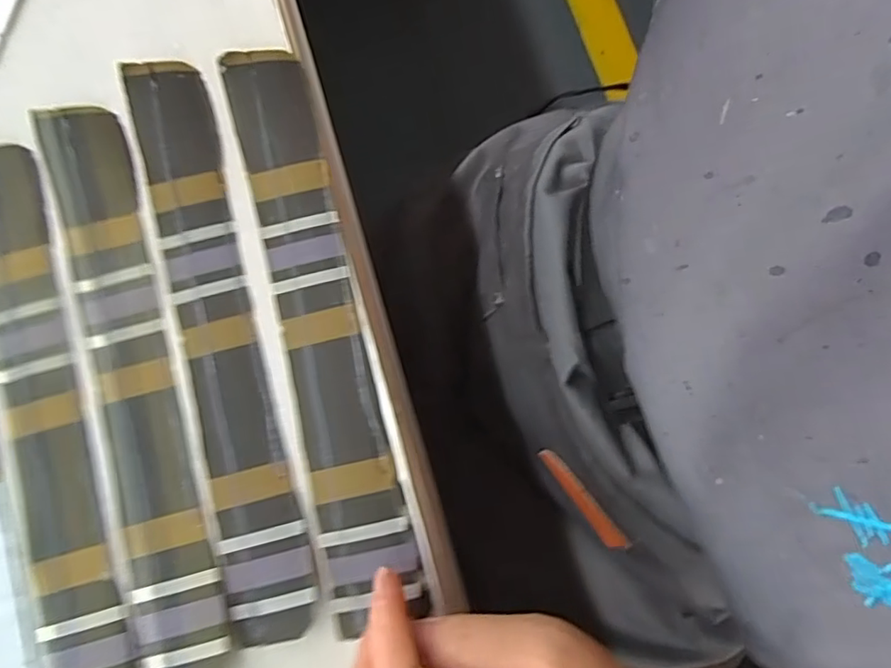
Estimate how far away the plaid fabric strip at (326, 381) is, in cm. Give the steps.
Edges: (237, 54), (360, 634)
Physical size ≈ 26.3 cm
Apparent size = sqrt((360 - 237)^2 + (634 - 54)^2) = 593 px
Focal length ≈ 570 px
Distance = focal length * physical size / apparent size = 570 * 26.3 / 593 = 25.3 cm
